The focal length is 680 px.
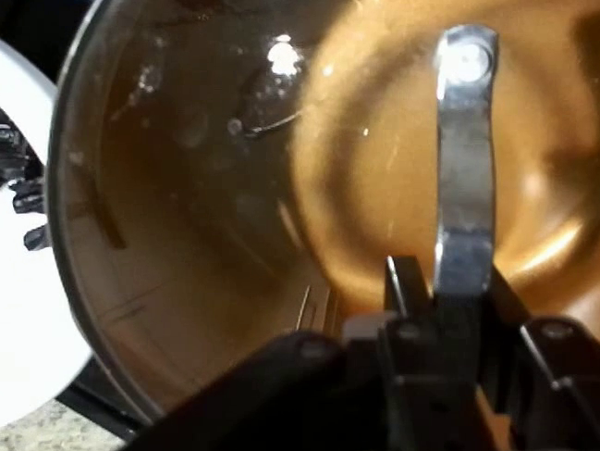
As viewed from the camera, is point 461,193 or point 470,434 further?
point 461,193

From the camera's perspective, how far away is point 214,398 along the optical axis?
106mm

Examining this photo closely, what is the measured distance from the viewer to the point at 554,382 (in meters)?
0.109

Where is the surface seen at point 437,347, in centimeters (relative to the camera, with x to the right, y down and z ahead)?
(2.5, 2.2, 12.2)

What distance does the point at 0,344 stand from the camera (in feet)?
1.459

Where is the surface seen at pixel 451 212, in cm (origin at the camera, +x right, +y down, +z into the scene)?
(3.4, -0.3, 15.0)

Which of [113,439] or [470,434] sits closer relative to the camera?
[470,434]

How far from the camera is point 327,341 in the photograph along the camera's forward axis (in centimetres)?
12.3

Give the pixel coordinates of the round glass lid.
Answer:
(361, 91)

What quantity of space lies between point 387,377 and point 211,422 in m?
0.029

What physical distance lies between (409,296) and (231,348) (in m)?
0.103

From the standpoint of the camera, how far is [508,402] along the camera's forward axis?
0.138 meters

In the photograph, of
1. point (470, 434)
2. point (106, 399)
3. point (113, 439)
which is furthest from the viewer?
point (113, 439)

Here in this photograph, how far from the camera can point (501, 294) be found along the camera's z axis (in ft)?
0.482

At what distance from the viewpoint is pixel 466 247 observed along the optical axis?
0.148 metres

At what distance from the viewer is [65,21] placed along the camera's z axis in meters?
0.466

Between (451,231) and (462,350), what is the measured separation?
1.01 inches

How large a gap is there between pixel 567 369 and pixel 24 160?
1.435 ft
